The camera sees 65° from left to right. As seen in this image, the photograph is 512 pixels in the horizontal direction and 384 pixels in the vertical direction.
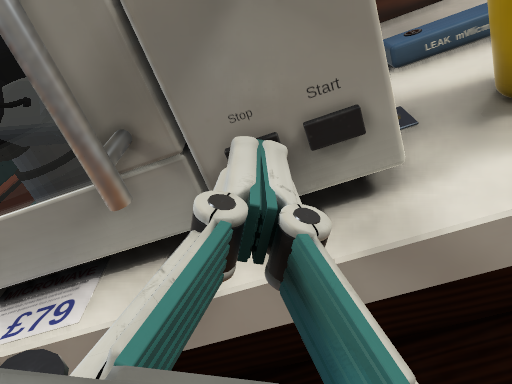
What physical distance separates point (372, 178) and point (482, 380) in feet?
2.591

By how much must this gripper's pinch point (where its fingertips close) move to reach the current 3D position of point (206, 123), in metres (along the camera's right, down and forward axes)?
(-0.026, -0.030, 0.039)

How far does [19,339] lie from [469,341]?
0.935m

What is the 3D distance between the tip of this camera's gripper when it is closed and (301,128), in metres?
0.055

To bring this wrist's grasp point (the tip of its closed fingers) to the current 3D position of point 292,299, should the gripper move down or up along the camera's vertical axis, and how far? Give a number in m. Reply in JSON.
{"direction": "down", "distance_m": 0.038}

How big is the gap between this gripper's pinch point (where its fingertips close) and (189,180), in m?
0.066

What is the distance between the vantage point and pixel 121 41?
191 mm

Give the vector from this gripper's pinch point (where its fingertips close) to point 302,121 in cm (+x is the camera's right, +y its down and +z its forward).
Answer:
(2.4, -3.1, 3.9)

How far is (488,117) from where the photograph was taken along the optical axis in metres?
0.267

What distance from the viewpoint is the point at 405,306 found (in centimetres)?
91.4

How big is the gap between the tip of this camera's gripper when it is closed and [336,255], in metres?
0.063

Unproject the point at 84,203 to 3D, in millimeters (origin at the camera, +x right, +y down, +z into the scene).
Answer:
(-99, 7, 233)

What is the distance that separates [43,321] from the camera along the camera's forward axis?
0.794 ft

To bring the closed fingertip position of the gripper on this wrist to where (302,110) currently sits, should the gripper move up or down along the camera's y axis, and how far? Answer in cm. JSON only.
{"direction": "up", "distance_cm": 3.6}

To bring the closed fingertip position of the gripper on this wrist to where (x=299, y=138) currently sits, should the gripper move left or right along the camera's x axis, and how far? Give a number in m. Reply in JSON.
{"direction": "right", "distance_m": 0.023}

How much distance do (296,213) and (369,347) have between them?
49 mm

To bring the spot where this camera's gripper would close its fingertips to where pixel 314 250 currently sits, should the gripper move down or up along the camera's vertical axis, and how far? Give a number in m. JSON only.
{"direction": "down", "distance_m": 0.022}

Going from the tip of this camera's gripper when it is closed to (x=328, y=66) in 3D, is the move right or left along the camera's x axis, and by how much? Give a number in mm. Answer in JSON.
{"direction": "right", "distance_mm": 36}

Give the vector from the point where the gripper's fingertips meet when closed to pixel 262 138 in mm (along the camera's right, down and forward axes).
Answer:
(4, -22, 40)

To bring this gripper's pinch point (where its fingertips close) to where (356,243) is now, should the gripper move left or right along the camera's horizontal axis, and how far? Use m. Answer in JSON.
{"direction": "right", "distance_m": 0.051}
